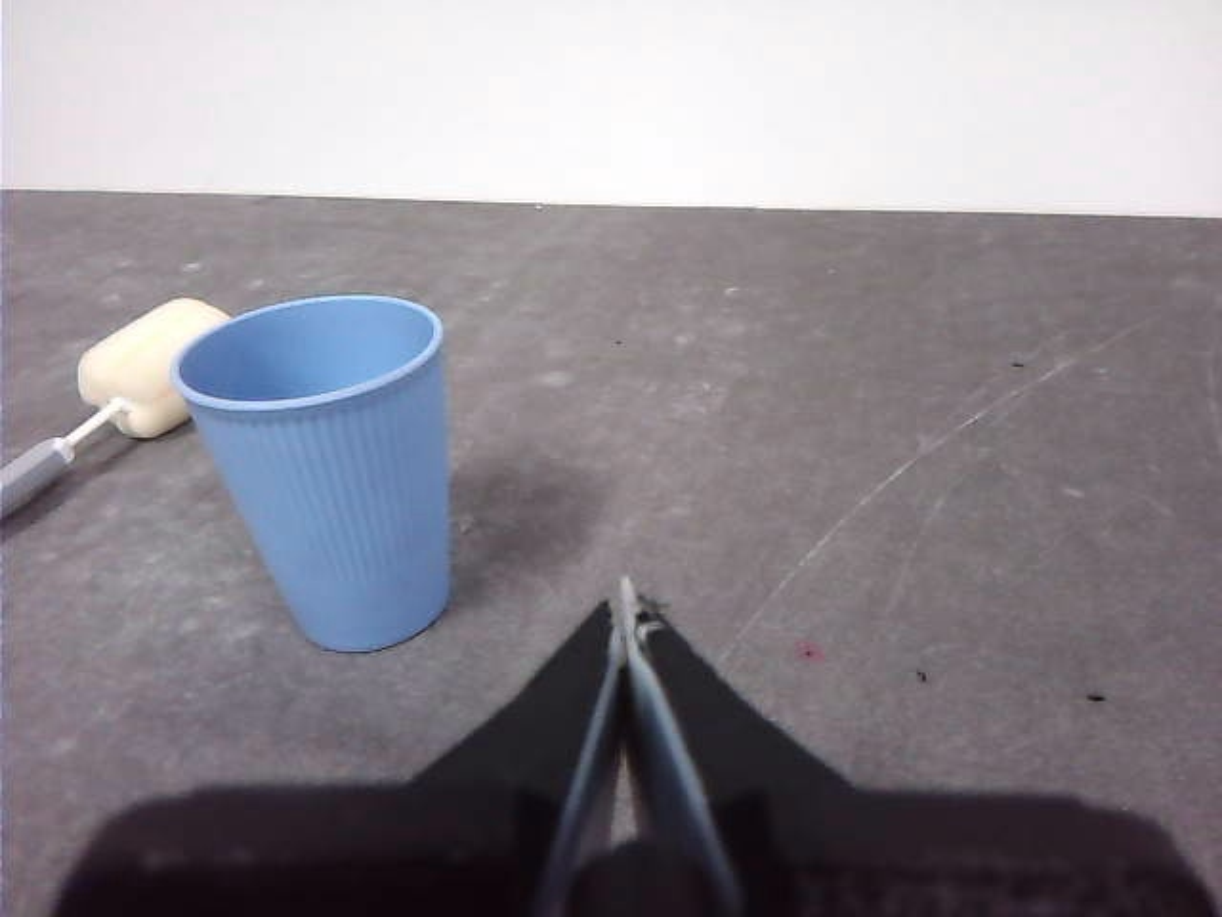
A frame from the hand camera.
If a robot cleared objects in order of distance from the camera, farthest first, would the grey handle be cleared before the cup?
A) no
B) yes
B)
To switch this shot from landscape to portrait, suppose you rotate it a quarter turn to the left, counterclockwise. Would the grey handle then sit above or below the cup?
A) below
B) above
A)
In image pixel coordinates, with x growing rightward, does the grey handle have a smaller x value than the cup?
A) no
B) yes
B)
